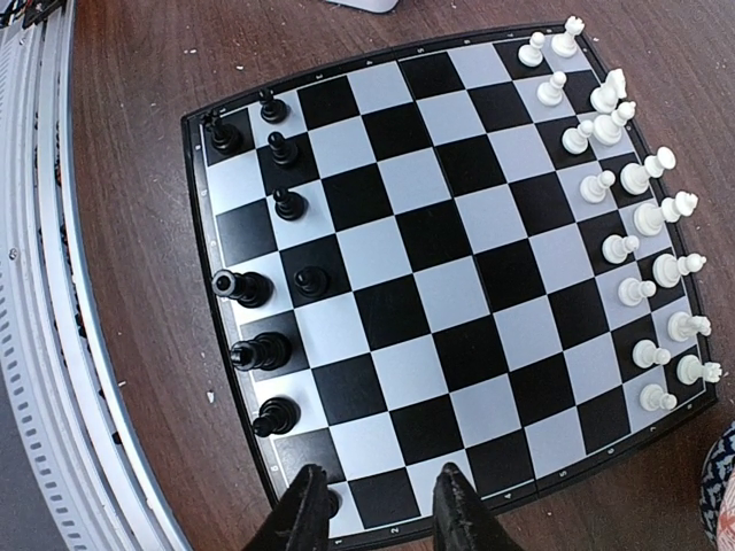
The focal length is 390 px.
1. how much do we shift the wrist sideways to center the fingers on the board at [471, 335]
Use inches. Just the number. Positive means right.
1.8
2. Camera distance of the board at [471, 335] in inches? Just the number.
7.5
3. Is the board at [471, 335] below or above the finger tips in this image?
above
